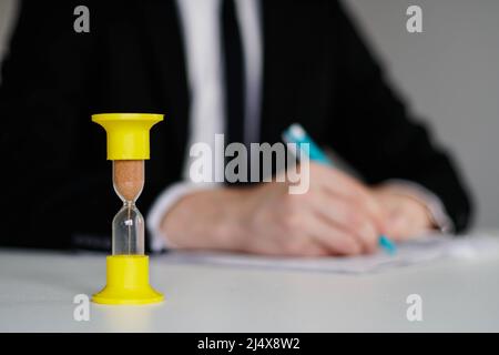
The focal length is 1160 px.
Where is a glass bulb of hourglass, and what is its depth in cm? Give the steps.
Location: (129, 210)
Opposite edges: (128, 254), (129, 160)
Span in pixels = sqrt((129 - 128)**2 + (254 - 160)**2) = 94 px
True span ~ 4.9 cm
Depth = focal length * true span / span in pixels = 1160 * 4.9 / 94 = 60.5 cm
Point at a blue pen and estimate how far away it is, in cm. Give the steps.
Location: (324, 160)
Opposite edges: (289, 125), (394, 253)
Span in pixels = sqrt((394 - 289)**2 + (253 - 125)**2) = 166 px
True span ~ 12.1 cm
Depth = focal length * true span / span in pixels = 1160 * 12.1 / 166 = 84.6 cm
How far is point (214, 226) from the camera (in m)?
0.870
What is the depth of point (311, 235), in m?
0.848
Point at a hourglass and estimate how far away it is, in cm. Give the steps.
Location: (128, 215)
Opposite edges: (128, 113), (128, 302)
Span in pixels = 302 - 113 = 189 px
True span ~ 9.8 cm
Depth = focal length * true span / span in pixels = 1160 * 9.8 / 189 = 60.1 cm
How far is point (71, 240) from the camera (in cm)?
89.1
